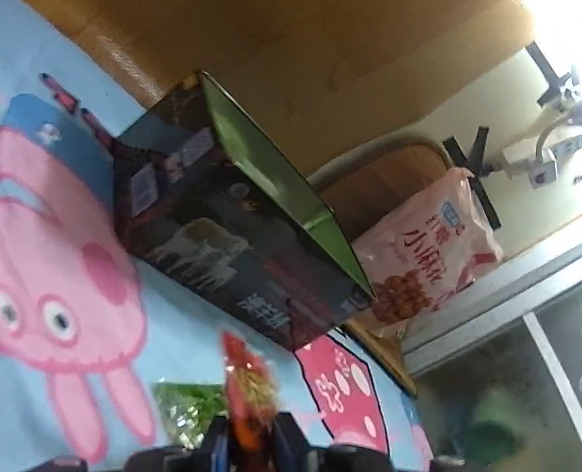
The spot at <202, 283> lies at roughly 32 centimeters from the camera.
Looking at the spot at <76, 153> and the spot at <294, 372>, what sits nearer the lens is the spot at <76, 153>.
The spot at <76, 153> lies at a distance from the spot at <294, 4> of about 28 centimeters.
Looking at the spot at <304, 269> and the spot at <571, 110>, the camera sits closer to the spot at <304, 269>.
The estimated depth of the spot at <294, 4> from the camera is 46 centimeters.
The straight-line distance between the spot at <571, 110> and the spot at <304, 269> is 44 centimeters.
